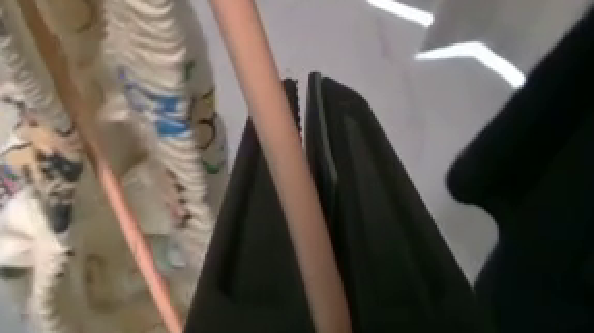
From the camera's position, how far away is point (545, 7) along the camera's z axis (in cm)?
139.0

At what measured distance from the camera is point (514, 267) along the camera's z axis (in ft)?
2.239

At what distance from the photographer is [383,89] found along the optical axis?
1.493 m

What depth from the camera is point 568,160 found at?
592mm

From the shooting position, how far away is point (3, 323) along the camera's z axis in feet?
3.578

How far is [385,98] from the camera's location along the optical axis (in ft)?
4.861

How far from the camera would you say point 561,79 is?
63.1cm
